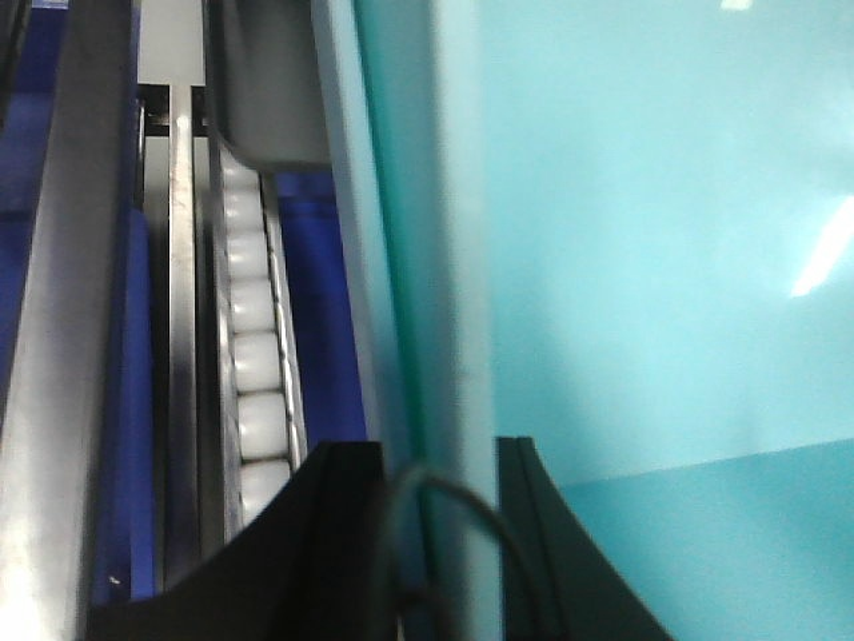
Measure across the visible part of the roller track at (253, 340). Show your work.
True size ~ 3.7 cm
Edge pixels: (221, 342), (293, 339)
Apparent size = sqrt((293 - 221)**2 + (342 - 339)**2) = 72 px
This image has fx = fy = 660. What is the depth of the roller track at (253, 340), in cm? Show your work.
Depth = focal length * true size / apparent size = 660 * 3.7 / 72 = 33.9 cm
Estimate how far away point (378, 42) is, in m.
0.106
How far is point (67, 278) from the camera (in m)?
0.294
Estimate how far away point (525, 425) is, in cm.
19.4
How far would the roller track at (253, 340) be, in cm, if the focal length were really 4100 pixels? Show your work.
Depth = focal length * true size / apparent size = 4100 * 3.7 / 72 = 210.7 cm
